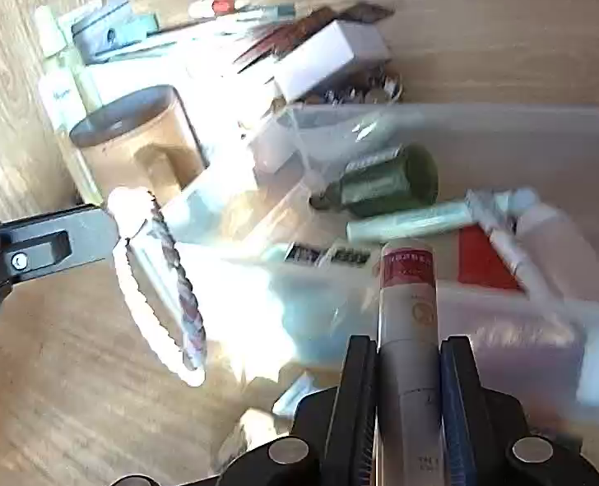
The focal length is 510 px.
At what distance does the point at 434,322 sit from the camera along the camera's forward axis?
121 millimetres

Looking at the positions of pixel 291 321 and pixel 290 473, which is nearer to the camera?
pixel 290 473

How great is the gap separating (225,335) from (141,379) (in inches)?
2.42

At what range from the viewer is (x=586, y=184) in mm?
269

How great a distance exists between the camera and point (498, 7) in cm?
34.4

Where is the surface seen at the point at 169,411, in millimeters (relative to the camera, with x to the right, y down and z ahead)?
(-75, 92, 267)

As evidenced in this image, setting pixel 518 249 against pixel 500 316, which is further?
pixel 518 249

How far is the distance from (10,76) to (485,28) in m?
0.476

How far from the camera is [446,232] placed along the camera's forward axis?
0.312m

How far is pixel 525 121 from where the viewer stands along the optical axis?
0.268 m

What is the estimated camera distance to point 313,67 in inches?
14.96

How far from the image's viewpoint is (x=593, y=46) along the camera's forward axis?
319 mm

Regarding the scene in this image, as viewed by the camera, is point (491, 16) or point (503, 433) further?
point (491, 16)

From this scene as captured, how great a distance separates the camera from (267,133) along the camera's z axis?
34.4cm

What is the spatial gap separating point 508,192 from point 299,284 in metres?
0.162

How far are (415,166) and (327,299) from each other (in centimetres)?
12.9

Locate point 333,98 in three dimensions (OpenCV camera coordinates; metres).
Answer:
(0.025, -0.117, 0.399)
